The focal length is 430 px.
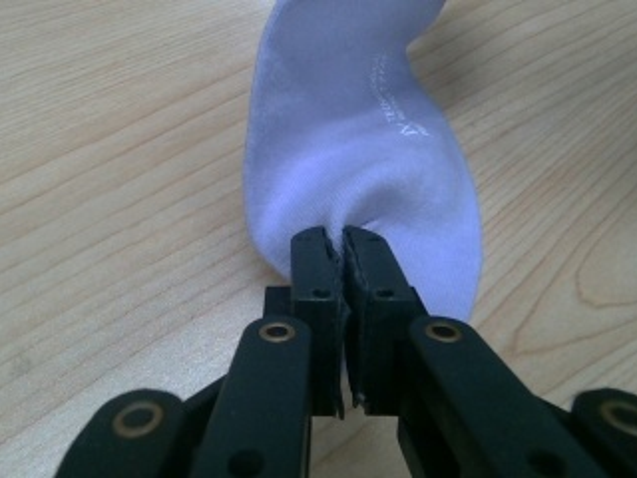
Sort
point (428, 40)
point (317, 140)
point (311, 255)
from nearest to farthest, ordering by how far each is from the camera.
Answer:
point (311, 255) → point (317, 140) → point (428, 40)

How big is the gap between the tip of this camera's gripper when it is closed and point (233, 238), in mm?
35

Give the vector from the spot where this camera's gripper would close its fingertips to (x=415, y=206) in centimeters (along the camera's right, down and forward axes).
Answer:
(2.3, -1.6, 0.0)

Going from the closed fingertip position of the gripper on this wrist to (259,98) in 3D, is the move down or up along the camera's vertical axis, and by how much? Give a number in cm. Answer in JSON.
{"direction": "up", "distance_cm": 4.3}

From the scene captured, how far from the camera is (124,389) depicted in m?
0.111

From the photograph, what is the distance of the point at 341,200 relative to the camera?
0.107 metres

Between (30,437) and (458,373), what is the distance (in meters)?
0.107

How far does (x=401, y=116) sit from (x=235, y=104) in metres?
0.060

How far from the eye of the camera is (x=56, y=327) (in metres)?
0.117

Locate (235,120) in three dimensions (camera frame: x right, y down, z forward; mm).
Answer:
(-30, -42, 152)

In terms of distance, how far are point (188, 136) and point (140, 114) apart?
20mm

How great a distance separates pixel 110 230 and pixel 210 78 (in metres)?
0.069

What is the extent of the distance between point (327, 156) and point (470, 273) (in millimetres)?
49

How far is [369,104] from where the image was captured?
13.3 cm

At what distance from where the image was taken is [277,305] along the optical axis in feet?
0.279

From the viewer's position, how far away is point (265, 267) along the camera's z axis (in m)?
0.129

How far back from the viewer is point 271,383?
59 millimetres

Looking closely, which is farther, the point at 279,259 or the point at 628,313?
the point at 628,313

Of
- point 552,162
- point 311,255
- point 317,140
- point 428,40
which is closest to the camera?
point 311,255

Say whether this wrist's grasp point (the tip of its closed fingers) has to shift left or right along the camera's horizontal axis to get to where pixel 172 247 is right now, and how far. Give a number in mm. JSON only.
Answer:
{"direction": "left", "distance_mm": 47}

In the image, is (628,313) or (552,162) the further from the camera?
(552,162)

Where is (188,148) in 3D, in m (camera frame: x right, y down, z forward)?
(-0.045, -0.031, 0.146)

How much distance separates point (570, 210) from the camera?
0.479 ft

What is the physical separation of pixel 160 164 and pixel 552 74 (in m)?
0.152

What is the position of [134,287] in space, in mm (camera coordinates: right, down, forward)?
(-54, 14, 123)

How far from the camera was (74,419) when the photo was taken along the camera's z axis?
10.7cm
